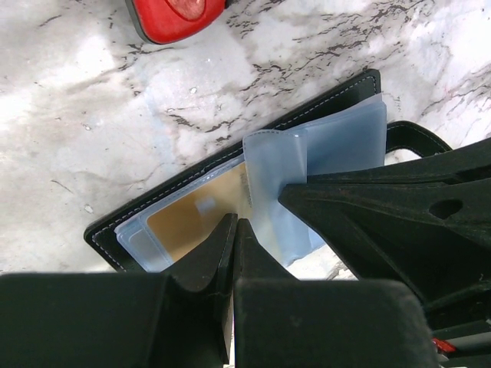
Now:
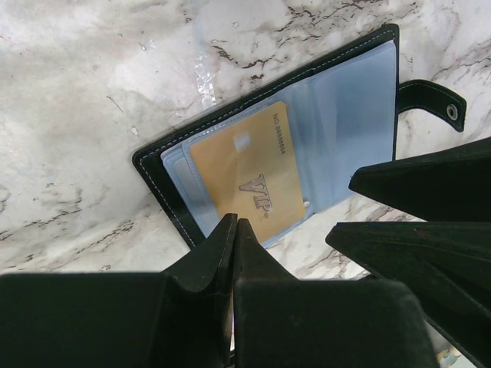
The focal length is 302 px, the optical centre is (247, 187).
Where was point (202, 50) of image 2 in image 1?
[156, 121]
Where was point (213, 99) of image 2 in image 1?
[175, 166]
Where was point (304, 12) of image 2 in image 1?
[273, 67]
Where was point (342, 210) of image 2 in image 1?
[330, 249]
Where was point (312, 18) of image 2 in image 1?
[282, 71]
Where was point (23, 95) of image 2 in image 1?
out of view
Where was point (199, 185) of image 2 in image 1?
[166, 255]
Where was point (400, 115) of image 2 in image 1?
[387, 154]
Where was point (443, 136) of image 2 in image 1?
hidden
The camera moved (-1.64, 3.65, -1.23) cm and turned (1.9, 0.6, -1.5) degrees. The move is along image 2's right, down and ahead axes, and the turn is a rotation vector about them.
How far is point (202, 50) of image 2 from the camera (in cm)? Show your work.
Match in image 1: (156, 121)
Lens distortion: small
Without the rotation = (156, 121) rotated by (-1.9, -0.6, 1.5) degrees = (155, 129)
Disparity in y = 129 - 50 = 79 px
Pixels from centre = 129 - 187 = -58 px
Depth = (focal length * move down - pixels from centre * move ahead) / disparity = (302 * 3.65 - (-58) * (-1.23)) / 79 = (1102.3 - 71.34) / 79 = 1030.96 / 79 = 13.1 cm
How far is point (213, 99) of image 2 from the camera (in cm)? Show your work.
Match in image 1: (175, 166)
Lens distortion: small
Without the rotation = (175, 166) rotated by (-1.9, -0.6, 1.5) degrees = (172, 174)
Disparity in y = 174 - 99 = 75 px
Pixels from centre = 174 - 187 = -13 px
Depth = (focal length * move down - pixels from centre * move ahead) / disparity = (302 * 3.65 - (-13) * (-1.23)) / 75 = (1102.3 - 15.99) / 75 = 1086.31 / 75 = 14.5 cm
